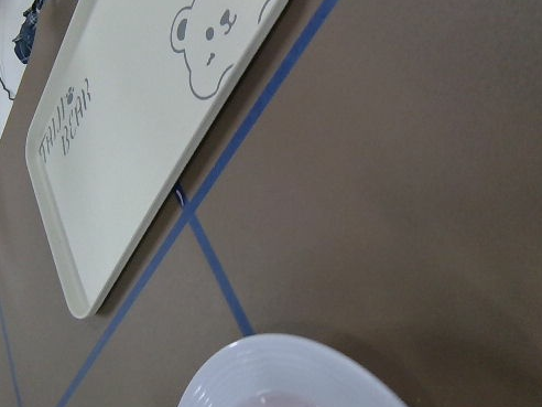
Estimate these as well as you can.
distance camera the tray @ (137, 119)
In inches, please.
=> Roughly 17.6 inches from the viewpoint.
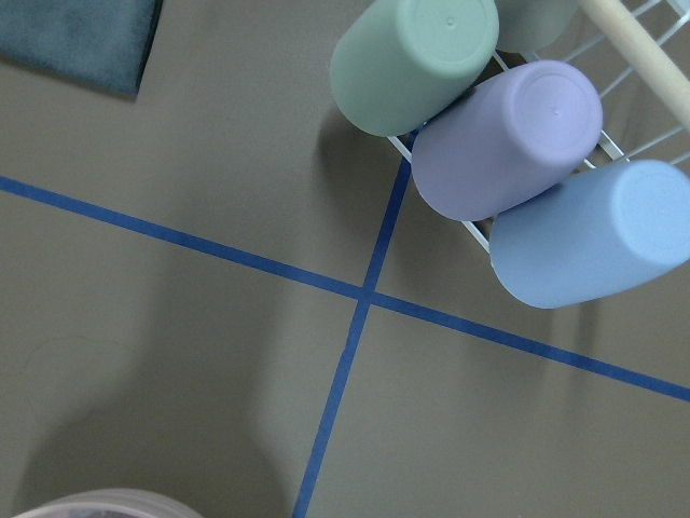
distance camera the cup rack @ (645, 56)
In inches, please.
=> Roughly 9.2 inches from the viewpoint.
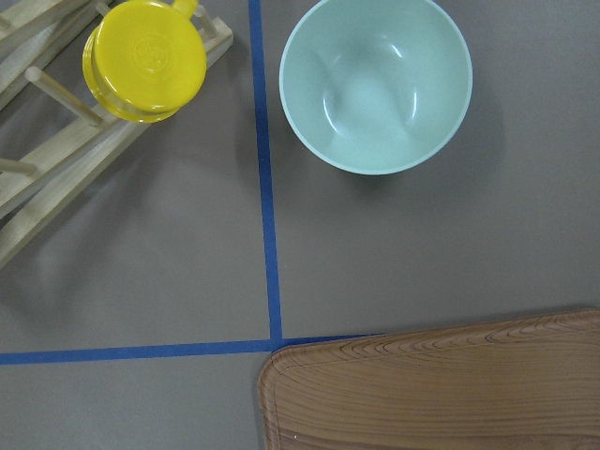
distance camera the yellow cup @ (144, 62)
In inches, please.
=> Roughly 10.4 inches from the viewpoint.
